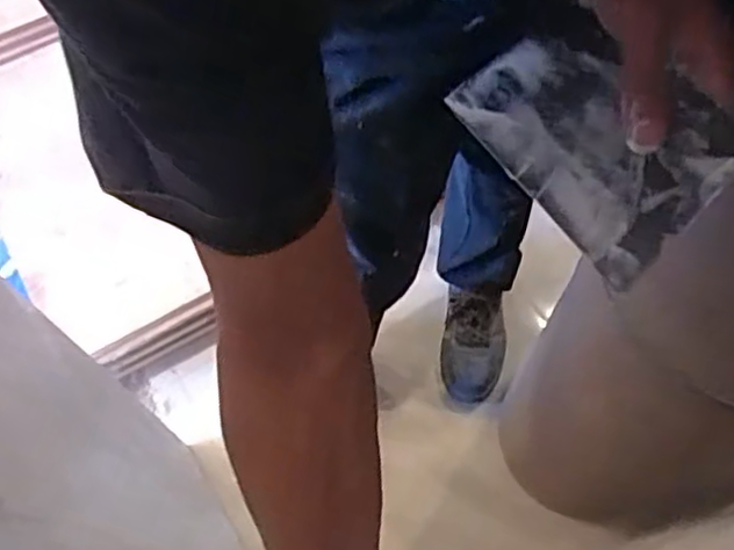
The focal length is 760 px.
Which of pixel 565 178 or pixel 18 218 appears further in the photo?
pixel 18 218

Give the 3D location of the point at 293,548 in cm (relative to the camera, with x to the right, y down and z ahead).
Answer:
(-4.1, 15.2, 41.7)

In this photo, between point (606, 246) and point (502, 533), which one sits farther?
point (502, 533)

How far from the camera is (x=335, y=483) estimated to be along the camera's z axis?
0.415 m

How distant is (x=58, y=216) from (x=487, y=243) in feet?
2.305

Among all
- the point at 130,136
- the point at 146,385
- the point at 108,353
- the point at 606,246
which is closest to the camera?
the point at 130,136

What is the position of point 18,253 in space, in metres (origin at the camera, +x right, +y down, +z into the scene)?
(-0.553, -0.033, 1.216)

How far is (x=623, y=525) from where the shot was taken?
3.284ft

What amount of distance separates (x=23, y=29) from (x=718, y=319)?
1376 mm

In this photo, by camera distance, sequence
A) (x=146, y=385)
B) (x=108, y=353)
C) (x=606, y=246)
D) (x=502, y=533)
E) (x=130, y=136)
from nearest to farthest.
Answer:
(x=130, y=136)
(x=606, y=246)
(x=108, y=353)
(x=146, y=385)
(x=502, y=533)

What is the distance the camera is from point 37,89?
140.0 centimetres

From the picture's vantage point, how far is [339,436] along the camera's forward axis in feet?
1.359

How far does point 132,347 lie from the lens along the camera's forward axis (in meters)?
1.178

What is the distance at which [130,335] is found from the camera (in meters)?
1.155

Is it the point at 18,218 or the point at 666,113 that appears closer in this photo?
the point at 666,113

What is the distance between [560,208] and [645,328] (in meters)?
0.263

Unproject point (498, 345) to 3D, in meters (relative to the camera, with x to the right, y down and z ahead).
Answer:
(0.214, 0.115, 1.232)

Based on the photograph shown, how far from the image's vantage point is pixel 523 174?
1.325ft

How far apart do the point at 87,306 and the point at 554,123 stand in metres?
0.920

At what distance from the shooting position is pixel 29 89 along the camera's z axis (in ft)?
4.615

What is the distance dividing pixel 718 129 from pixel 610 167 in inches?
2.03

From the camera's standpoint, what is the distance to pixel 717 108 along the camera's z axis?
0.369m
